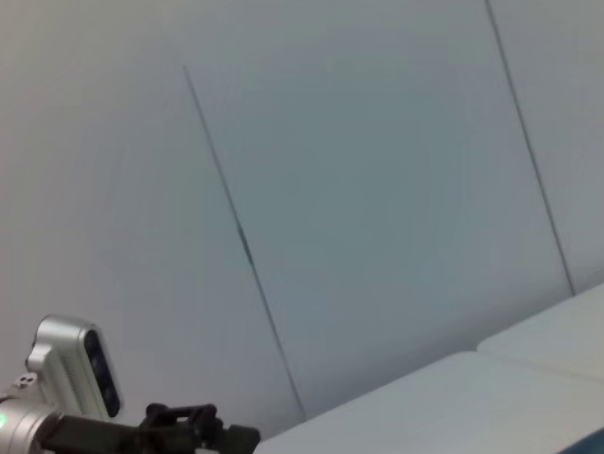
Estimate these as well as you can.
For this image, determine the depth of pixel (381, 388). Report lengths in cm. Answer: 96.6
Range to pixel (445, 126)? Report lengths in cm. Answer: 104.5
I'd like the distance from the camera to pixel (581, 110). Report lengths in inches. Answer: 43.2
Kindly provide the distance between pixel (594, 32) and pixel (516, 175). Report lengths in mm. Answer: 239
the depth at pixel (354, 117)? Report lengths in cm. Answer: 101.0
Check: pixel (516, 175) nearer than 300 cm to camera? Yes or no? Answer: Yes
